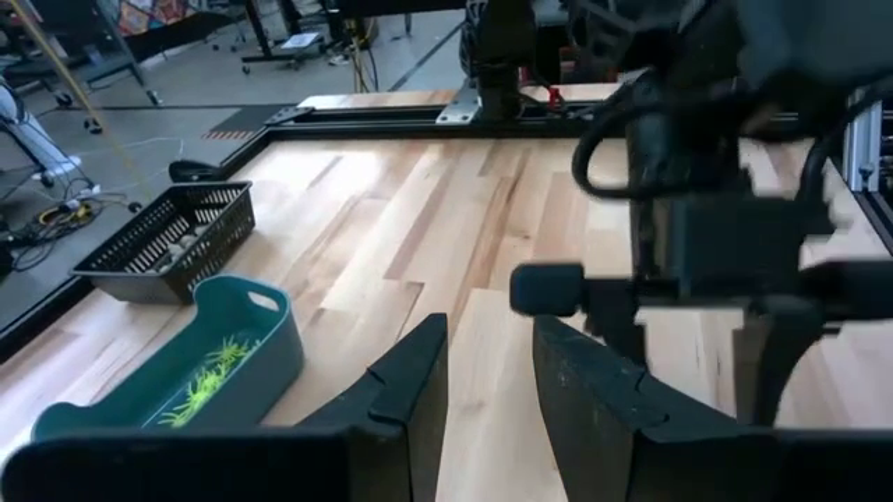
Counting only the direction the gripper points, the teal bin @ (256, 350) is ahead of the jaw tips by 15.5 cm.
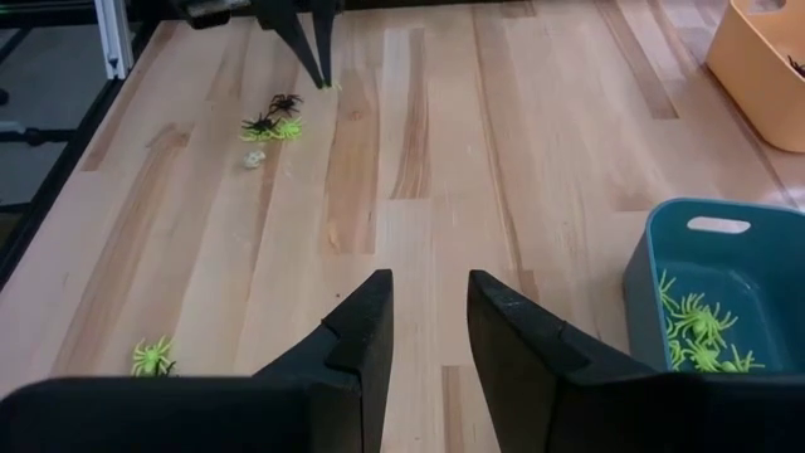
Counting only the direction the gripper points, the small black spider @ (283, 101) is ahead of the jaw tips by 31.4 cm.
